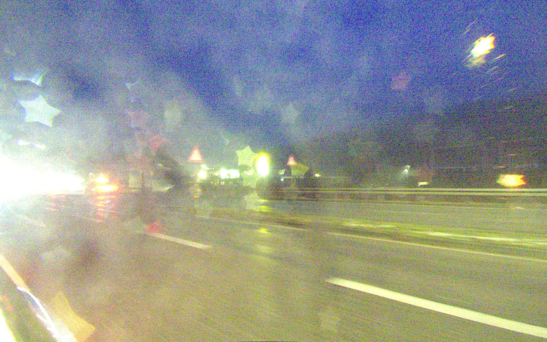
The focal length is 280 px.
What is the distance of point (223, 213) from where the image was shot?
10742 millimetres

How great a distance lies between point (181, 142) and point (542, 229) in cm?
1269

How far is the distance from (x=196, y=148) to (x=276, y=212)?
531 centimetres

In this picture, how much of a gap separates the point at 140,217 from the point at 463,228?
10.5 m

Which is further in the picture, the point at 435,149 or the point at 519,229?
the point at 435,149

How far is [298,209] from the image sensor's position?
12.7 metres

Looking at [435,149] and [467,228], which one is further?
[435,149]

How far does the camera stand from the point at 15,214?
12.7 meters

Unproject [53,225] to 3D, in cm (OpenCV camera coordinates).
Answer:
(-696, 174, 917)

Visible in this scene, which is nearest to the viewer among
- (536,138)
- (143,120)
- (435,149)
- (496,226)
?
(143,120)

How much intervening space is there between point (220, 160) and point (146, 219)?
4376mm

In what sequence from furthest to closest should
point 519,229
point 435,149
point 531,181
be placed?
point 435,149 → point 531,181 → point 519,229

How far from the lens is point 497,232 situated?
6.12m

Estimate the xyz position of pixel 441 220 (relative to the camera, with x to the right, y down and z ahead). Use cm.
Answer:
(536, 152, 886)

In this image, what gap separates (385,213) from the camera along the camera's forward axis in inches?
421

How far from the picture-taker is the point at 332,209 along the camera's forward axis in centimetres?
1287

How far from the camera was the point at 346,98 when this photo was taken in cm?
155

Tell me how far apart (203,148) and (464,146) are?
6164 centimetres

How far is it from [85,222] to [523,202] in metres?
20.4

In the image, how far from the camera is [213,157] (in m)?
13.6

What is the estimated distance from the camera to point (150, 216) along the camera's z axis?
1136 cm

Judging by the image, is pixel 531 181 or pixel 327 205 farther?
pixel 531 181

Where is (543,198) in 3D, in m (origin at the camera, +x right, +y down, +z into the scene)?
(13.69, 1.40, 14.20)
